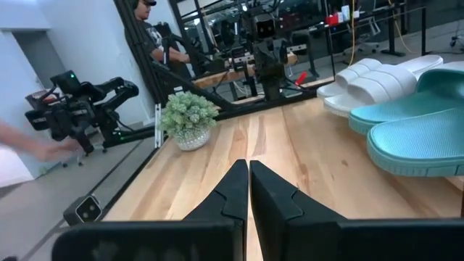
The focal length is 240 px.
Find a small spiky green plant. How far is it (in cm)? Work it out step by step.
Position in the image: (189, 112)
Endpoints: (163, 109), (212, 126)
Size in the image = √((212 - 163)² + (126 - 109)²) = 52 px
Physical size ≈ 12.8 cm
Distance from the camera = focal length · physical size / size in the image = 240 · 12.8 / 52 = 59.1 cm
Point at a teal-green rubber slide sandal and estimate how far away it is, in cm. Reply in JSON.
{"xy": [415, 144], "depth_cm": 26.9}
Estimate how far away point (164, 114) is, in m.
0.586
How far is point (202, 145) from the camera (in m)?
0.617
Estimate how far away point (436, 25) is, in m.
4.036
